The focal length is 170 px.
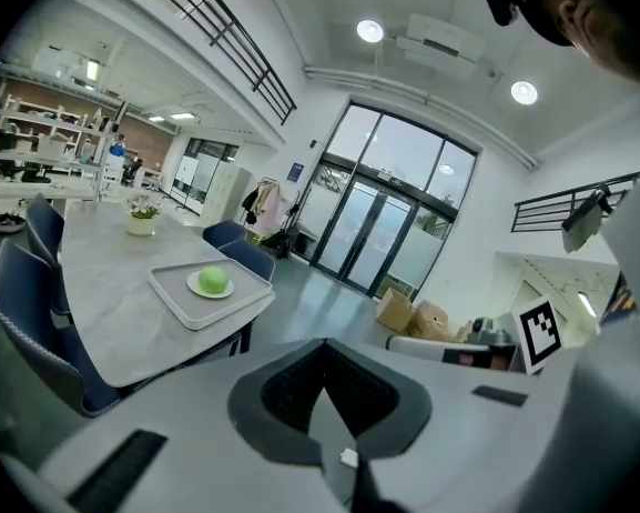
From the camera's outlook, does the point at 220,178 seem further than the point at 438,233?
Yes

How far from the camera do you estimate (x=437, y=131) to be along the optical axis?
3.116 meters

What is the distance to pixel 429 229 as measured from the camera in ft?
11.228

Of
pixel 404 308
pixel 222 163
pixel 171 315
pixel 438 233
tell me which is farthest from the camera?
pixel 222 163

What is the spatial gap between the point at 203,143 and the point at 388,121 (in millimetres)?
6147

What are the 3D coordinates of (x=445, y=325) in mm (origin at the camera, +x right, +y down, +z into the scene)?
(2229, 1229, 2427)

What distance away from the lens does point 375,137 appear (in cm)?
356.6

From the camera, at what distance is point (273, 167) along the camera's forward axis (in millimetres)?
3989

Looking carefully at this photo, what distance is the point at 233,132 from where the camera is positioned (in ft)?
13.680

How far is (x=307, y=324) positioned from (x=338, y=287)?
5.863 feet

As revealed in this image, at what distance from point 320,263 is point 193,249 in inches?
136.69

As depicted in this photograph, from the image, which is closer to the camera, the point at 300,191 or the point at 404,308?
the point at 404,308

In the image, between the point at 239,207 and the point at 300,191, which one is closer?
the point at 300,191

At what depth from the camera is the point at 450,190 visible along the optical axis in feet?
10.497

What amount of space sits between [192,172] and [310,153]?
3973mm

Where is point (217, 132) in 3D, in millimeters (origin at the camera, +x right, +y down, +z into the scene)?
(-3380, -4117, 4335)

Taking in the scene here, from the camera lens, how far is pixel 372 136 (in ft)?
11.731

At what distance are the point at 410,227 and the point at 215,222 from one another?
4.832 m

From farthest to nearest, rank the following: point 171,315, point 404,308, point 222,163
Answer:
point 222,163
point 404,308
point 171,315

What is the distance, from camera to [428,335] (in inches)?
92.62

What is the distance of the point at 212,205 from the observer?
3957 mm

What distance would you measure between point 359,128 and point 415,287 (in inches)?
165.37

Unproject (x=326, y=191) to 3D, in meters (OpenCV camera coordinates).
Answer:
(0.160, -1.592, 3.947)
